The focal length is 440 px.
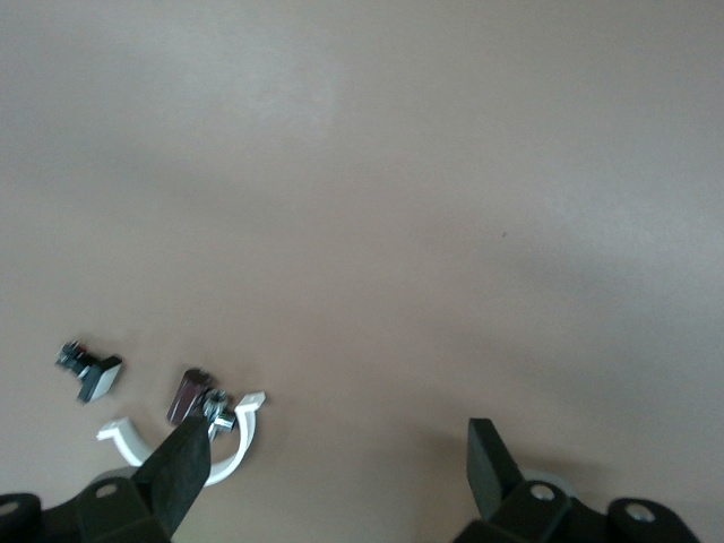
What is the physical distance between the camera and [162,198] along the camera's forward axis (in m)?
0.436

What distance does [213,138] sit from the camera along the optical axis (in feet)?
1.365

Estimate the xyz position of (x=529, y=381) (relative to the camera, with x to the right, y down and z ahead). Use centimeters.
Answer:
(17.2, 11.1, 45.8)

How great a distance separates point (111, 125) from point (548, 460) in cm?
57.2

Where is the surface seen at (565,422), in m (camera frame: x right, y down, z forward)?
(0.214, 0.157, 0.468)

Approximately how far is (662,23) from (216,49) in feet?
1.258

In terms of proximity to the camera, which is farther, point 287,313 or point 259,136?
point 287,313

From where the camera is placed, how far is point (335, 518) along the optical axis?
525mm

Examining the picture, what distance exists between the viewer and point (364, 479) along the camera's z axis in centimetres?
50.6

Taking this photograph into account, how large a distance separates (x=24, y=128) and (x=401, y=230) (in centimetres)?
38.3

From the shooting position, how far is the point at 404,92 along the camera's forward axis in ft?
1.287

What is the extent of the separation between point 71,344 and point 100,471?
0.562ft

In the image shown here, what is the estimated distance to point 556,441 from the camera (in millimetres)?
475

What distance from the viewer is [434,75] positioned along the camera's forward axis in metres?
0.387

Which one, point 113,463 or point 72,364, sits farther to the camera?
point 113,463

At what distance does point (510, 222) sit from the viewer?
416mm

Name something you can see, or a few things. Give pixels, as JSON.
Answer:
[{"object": "white ring clamp", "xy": [243, 437]}]
